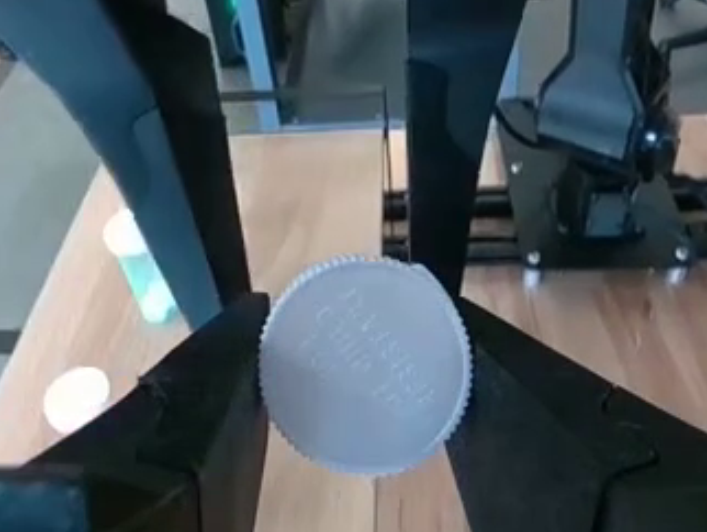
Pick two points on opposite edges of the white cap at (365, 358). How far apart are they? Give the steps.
True size ≈ 2.6 cm
Edge pixels: (365, 258), (365, 473)
Apparent size = 473 - 258 = 215 px
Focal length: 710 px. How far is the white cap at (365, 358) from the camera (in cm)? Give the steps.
Distance = focal length × true size / apparent size = 710 × 2.6 / 215 = 8.6 cm
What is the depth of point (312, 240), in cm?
41.5
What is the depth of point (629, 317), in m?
0.521
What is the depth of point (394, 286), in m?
0.088
